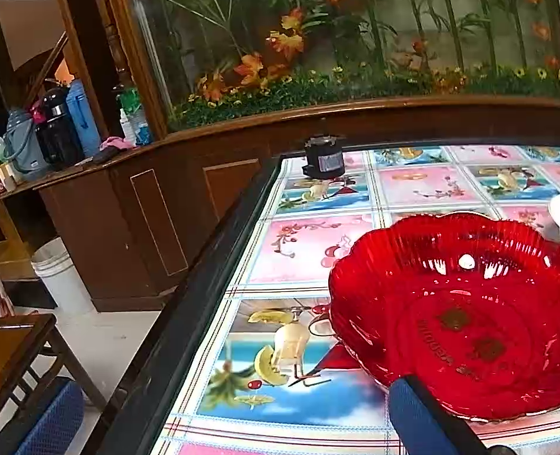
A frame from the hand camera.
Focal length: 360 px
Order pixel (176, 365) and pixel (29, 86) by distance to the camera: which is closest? It's pixel (176, 365).
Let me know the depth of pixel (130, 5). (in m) Depth: 1.15 m.
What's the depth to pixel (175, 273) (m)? Its depth is about 1.56 m.
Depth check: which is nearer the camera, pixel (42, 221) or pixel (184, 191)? Pixel (184, 191) sits closer.
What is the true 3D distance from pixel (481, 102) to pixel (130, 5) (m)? It comes to 1.36 m.
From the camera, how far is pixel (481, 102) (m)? That's 1.12 m.
